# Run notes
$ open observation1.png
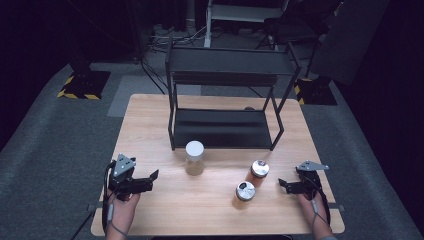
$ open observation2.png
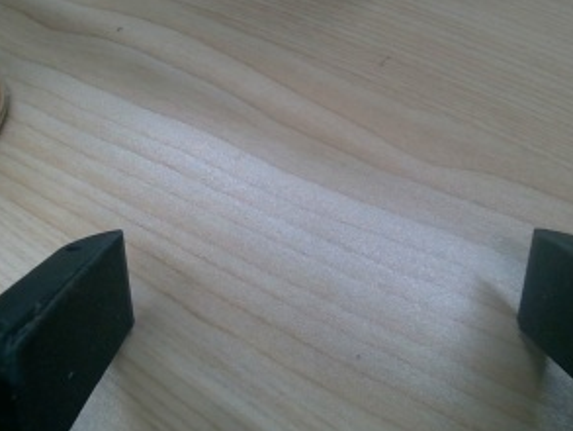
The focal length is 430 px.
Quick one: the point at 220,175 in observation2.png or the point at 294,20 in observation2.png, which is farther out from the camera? The point at 294,20 in observation2.png.
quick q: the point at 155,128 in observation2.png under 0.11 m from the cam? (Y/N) N.
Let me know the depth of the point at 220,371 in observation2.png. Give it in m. 0.115 m.
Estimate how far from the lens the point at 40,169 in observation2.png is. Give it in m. 0.144 m.
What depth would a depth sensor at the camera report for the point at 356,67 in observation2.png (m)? 0.169 m.
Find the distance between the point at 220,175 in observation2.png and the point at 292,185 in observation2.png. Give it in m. 0.025 m.
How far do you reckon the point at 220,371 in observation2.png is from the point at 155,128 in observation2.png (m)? 0.088 m.
